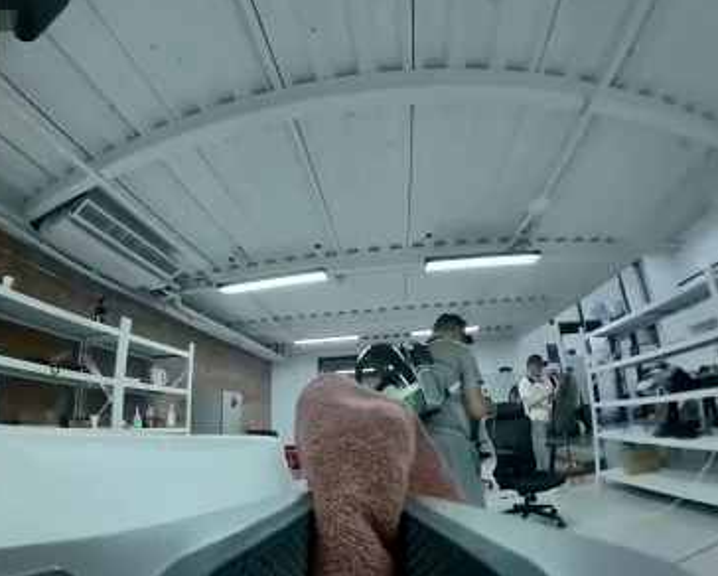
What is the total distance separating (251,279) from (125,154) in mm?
1706

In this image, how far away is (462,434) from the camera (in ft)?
4.051

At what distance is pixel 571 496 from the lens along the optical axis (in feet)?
7.687

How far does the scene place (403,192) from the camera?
2.583 meters

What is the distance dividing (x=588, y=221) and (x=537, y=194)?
912 millimetres

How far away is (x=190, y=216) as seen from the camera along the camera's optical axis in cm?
263.9

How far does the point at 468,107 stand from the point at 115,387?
133.03 inches

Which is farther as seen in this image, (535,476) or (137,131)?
(535,476)

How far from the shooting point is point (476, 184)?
8.115 feet

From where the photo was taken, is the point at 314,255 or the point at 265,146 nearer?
the point at 265,146

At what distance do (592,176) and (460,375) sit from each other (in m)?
2.267

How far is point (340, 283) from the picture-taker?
4128mm

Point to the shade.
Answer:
(117, 480)

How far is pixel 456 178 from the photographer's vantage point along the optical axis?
2.411 m

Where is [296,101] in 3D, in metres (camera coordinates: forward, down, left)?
(1.561, -1.039, 0.333)

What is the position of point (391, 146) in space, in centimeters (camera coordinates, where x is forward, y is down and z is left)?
(213.6, -102.9, -23.2)

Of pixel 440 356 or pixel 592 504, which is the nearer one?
pixel 440 356

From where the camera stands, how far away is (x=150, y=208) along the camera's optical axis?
2457 millimetres
